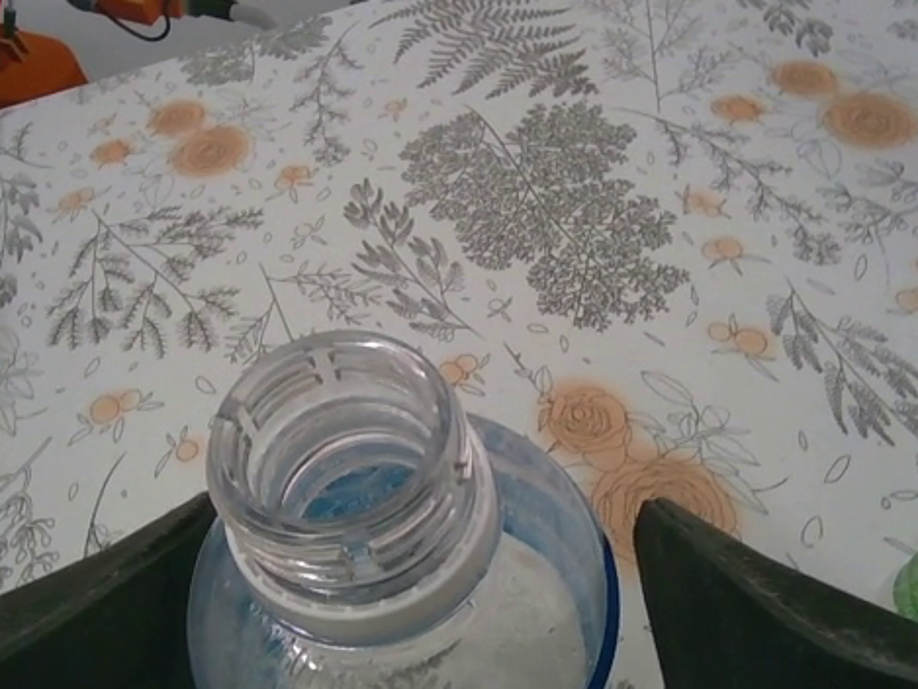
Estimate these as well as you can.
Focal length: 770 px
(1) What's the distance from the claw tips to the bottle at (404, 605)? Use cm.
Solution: roughly 6.5 cm
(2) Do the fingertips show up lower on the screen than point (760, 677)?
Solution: no
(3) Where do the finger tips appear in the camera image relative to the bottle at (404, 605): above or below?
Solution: above
